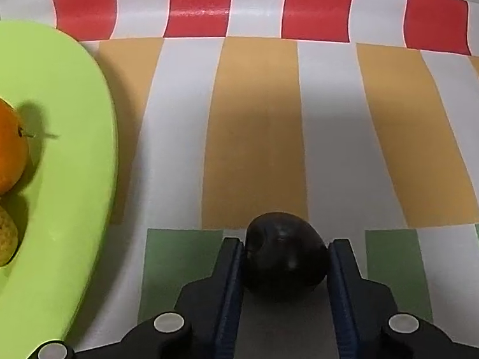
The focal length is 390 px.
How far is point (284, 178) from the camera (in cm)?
15.0
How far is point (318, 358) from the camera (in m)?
0.11
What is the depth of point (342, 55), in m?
0.20
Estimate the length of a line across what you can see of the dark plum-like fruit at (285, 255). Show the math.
Physical size: about 2.7 cm
Edges: (285, 212), (285, 301)
Size in pixels = 301 - 212 = 89 px
